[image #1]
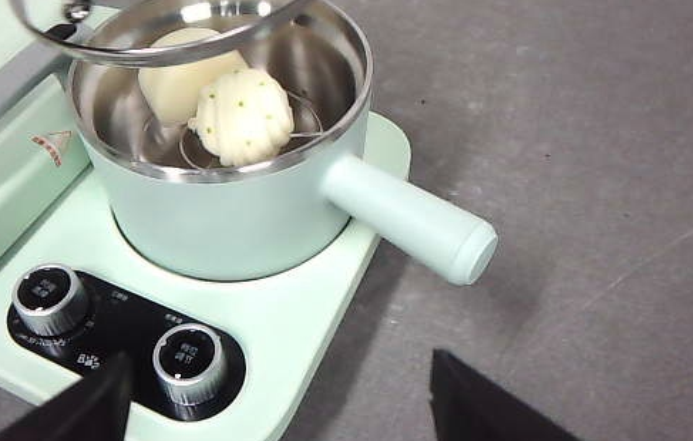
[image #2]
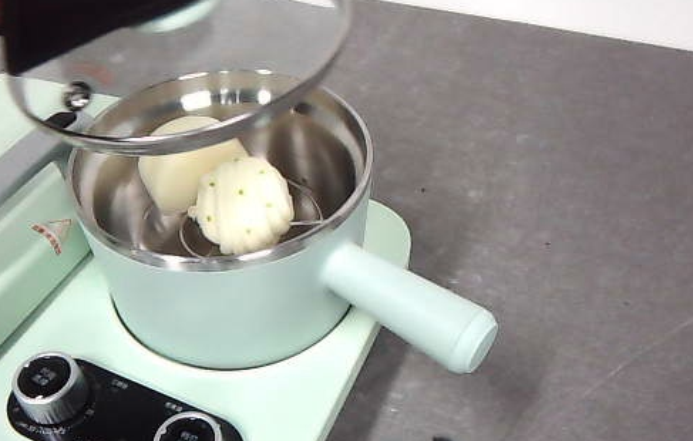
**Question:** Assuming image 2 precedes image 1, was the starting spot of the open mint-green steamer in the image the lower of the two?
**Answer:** yes

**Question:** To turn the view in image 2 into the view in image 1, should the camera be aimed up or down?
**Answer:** down

